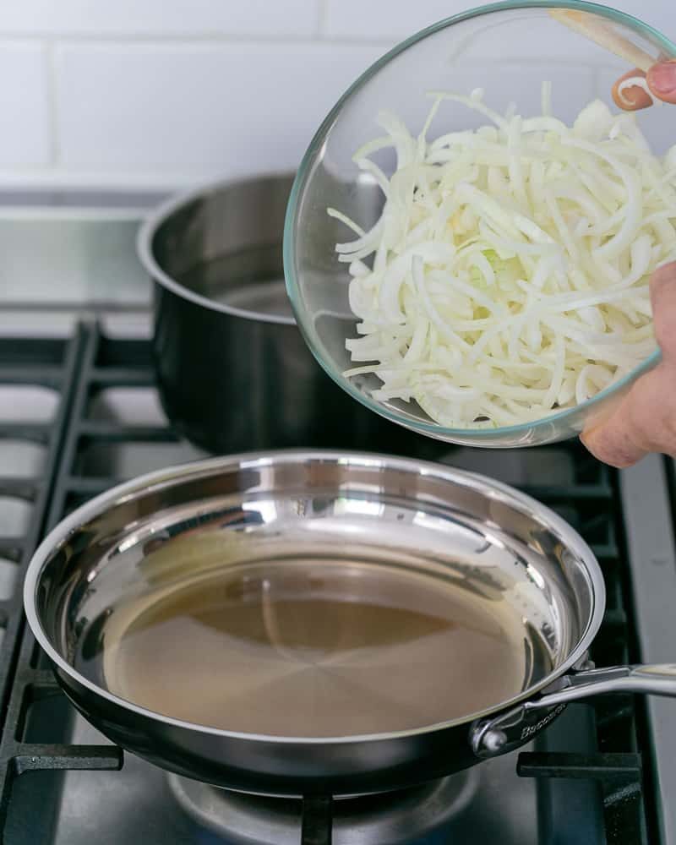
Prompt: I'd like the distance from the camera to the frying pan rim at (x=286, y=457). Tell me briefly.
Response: 93.1 centimeters, roughly.

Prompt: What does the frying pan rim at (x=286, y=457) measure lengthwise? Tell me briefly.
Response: Around 26.0 centimeters, longest side.

